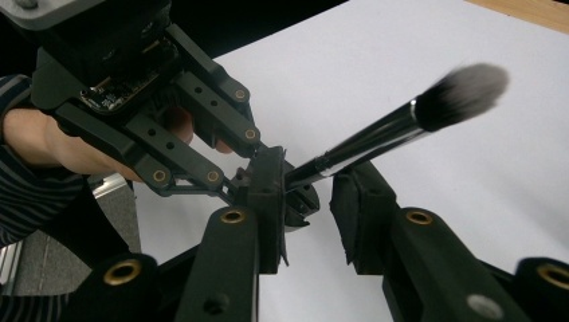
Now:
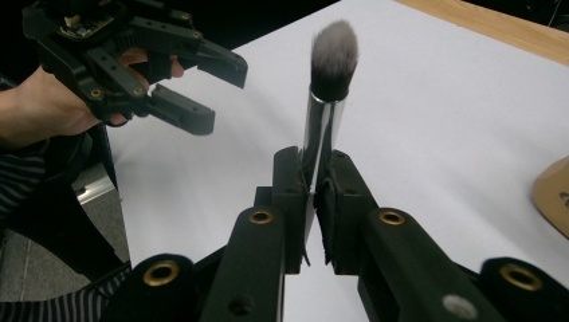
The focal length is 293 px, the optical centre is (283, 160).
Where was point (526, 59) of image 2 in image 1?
out of view
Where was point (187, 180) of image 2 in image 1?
hidden
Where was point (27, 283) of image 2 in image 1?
[46, 272]
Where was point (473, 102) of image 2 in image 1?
[530, 101]
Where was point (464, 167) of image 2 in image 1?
[523, 174]
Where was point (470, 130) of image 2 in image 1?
[528, 133]
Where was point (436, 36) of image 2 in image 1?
[483, 28]
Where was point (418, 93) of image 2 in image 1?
hidden
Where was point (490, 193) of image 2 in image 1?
[558, 207]
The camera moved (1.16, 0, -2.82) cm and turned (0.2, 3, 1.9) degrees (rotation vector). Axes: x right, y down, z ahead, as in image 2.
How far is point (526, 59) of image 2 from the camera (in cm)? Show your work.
Same point in image 1: out of view, so can't triangulate
Estimated depth ~ 33.9 cm
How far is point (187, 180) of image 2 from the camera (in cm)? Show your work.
Same point in image 1: hidden, so can't triangulate
Estimated depth ~ 31.8 cm
